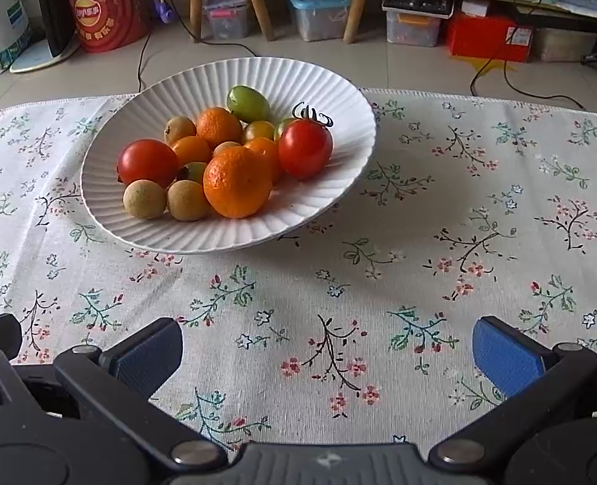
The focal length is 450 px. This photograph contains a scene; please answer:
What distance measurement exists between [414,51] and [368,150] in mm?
991

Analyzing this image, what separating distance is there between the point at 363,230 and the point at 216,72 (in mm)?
189

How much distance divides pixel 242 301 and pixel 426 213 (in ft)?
0.46

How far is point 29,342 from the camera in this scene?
252 millimetres

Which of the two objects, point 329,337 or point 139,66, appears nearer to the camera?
point 329,337

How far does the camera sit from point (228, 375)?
23.3 cm

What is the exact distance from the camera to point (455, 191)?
316 millimetres

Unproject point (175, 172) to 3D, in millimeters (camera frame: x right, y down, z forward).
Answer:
(-82, -45, 287)

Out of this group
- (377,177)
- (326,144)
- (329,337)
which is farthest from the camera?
(377,177)

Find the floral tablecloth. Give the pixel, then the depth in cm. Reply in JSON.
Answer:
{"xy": [543, 229], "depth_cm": 28.5}

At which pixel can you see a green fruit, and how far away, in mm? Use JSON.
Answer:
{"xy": [247, 103], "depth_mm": 326}

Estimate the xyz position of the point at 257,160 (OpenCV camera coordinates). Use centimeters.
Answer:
(-2.4, -4.8, 26.0)

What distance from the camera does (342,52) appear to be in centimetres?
111.9

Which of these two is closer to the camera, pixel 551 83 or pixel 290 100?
pixel 290 100

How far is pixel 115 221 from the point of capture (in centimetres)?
26.5

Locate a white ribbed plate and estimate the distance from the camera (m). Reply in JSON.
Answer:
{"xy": [331, 96], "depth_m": 0.328}

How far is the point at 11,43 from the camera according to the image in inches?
48.59

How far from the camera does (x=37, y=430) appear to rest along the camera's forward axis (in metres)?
0.06

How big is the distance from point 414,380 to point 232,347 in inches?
3.93

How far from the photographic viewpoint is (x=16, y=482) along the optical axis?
0.04 meters
